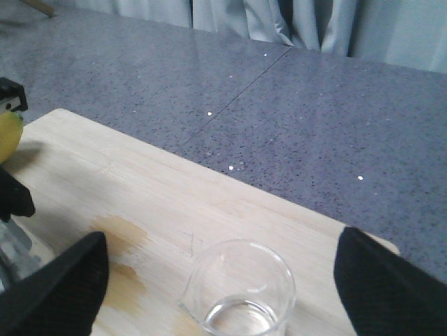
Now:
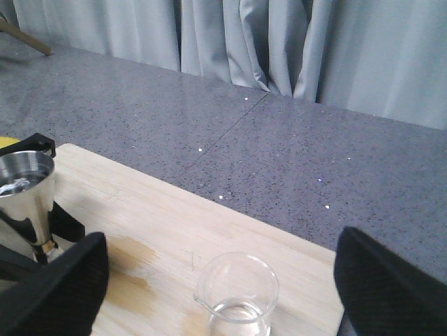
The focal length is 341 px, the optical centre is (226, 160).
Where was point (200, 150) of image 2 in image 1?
[209, 114]
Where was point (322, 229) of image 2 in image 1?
[353, 205]
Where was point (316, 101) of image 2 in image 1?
[348, 55]
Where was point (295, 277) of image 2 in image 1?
[320, 267]
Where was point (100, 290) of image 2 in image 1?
on the gripper
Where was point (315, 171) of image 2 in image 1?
[346, 136]
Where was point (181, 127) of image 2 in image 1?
[190, 89]
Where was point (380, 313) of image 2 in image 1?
on the gripper
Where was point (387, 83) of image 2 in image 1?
[435, 29]
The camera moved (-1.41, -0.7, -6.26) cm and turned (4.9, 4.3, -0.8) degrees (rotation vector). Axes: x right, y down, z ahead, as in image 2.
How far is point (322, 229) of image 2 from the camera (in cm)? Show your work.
Same point in image 1: (353, 205)
Lens distortion: small
With the camera's turn undone = (353, 205) rotated by (-4.9, -4.3, 0.8) degrees = (325, 235)
Parallax in y = 235 - 229 = 6 px, too small to triangulate
Depth: about 35.6 cm
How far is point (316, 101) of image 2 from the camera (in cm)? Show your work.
Same point in image 1: (348, 55)
Lens distortion: small
With the camera's turn undone = (348, 55) rotated by (-4.9, -4.3, 0.8) degrees = (319, 90)
Parallax in y = 90 - 101 = -11 px
Pixels from centre = 90 - 160 = -70 px
Depth = (focal length * move down - pixels from centre * move ahead) / parallax = (341 * (-0.7) - (-70) * (-6.26)) / (-11) = (-238.7 - 438.2) / (-11) = -676.9 / (-11) = 61.5 cm
